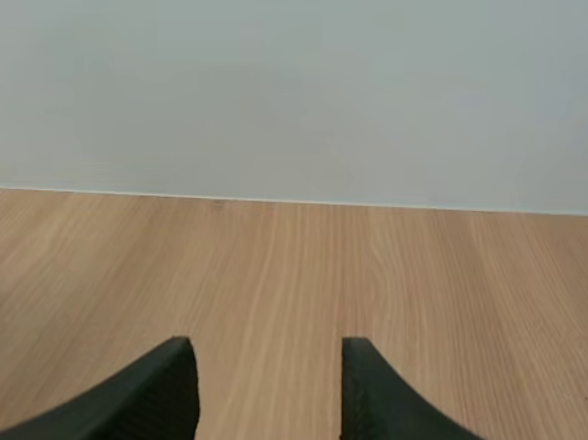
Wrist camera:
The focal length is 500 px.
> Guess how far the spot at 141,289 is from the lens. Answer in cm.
34.9 centimeters
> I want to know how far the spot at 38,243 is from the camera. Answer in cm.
39.6 centimeters
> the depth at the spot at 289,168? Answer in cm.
42.8 centimeters
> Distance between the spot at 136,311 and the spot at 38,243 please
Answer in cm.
12.2 centimeters
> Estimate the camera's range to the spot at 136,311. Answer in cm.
33.1 centimeters
